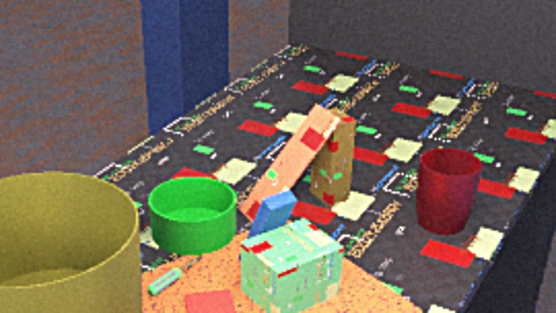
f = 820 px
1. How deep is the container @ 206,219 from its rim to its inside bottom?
2.0 inches
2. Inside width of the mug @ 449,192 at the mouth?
3.1 inches
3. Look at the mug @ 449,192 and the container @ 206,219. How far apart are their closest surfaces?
10.2 inches
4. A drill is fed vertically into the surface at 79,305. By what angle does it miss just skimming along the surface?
1 deg
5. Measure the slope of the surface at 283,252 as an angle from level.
0 deg
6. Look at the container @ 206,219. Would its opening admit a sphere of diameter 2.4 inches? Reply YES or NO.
YES
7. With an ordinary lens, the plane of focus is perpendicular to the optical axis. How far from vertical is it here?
28 deg
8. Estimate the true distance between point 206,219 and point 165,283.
4.3 inches
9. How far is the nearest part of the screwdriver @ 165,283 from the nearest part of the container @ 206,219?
0.6 inches
